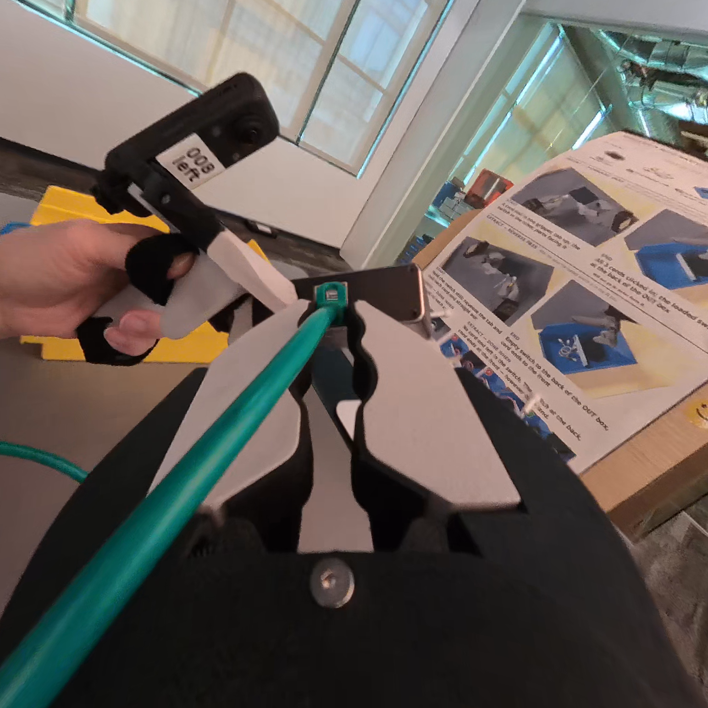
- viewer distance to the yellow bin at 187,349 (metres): 0.45
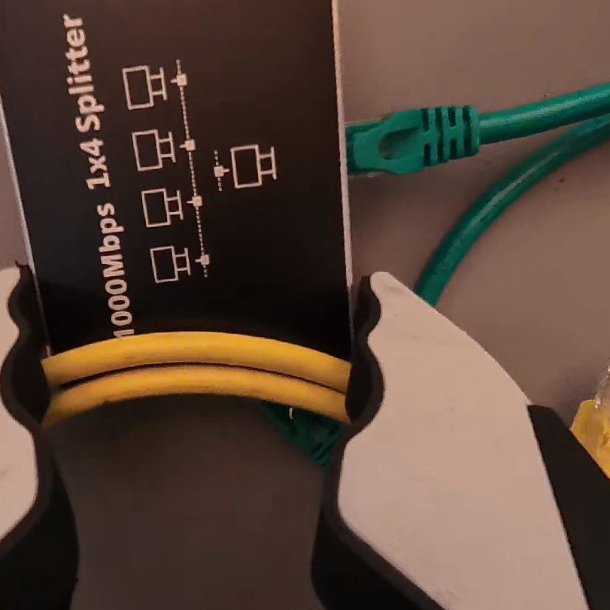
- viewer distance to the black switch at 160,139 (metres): 0.11
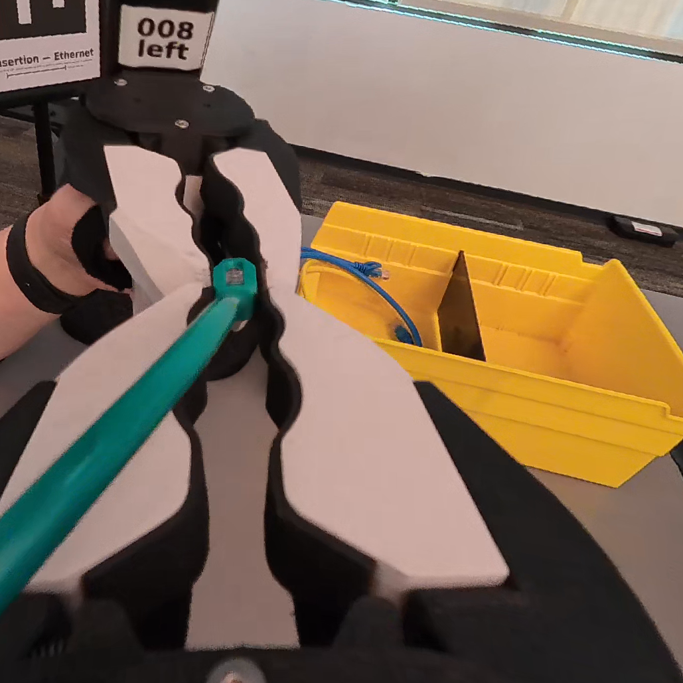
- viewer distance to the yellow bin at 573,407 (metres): 0.42
